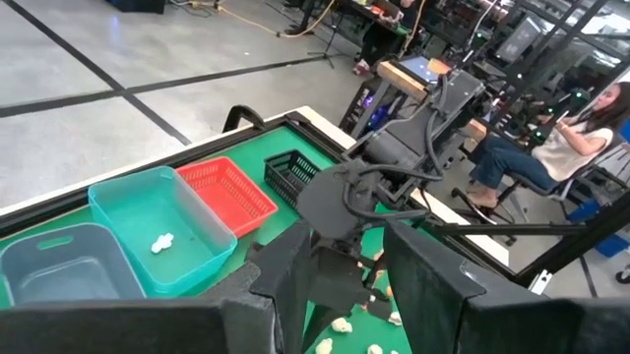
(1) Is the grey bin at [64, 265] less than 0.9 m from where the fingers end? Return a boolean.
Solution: True
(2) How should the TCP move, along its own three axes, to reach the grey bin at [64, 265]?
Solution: Left: 0.330 m, down: 0.181 m and forward: 0.239 m
